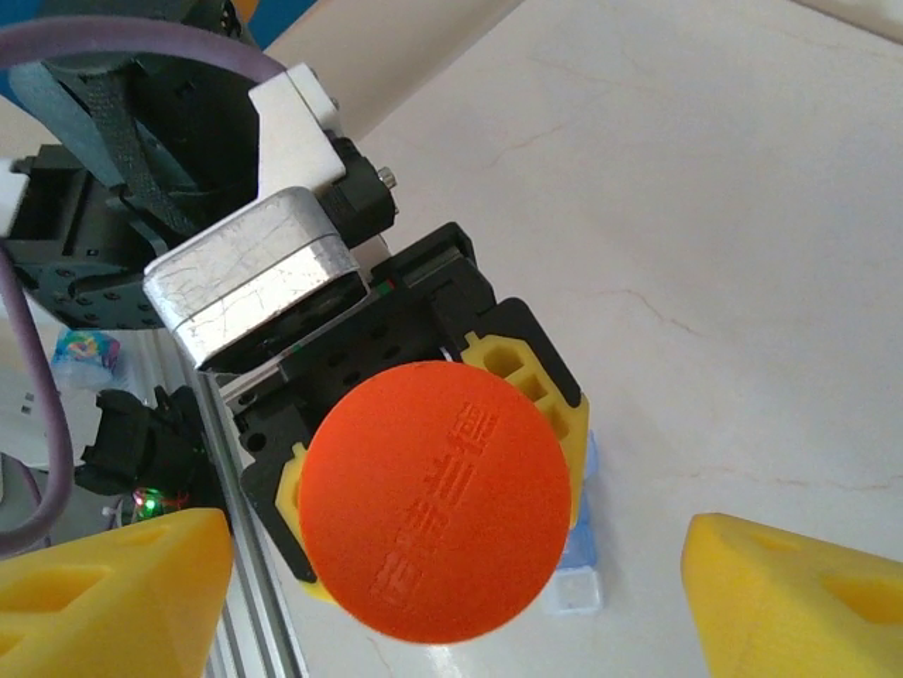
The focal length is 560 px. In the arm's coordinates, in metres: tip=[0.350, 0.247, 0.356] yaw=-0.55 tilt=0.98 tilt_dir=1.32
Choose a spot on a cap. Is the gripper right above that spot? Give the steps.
Cap: pixel (435, 502)
Where the gripper would land: (462, 538)
Error right in the image: about -0.005 m
Error up in the image: about 0.005 m
Image right, in the arm's axes = (cos(yaw), sin(yaw)) = (cos(-0.55), sin(-0.55)) = (0.853, -0.523)
Image up, in the arm's axes = (-sin(yaw), cos(yaw)) = (0.523, 0.853)
Move = error right * image right + error up * image up = -0.005 * (0.853, -0.523) + 0.005 * (0.523, 0.853) = (-0.002, 0.007) m
Goal = tip + move = (0.350, 0.247) + (-0.002, 0.007) = (0.348, 0.254) m
Distance to move = sqrt((-0.002)^2 + 0.007^2) = 0.007 m
Lined up (within 0.02 m)? 0.007 < 0.02, so yes
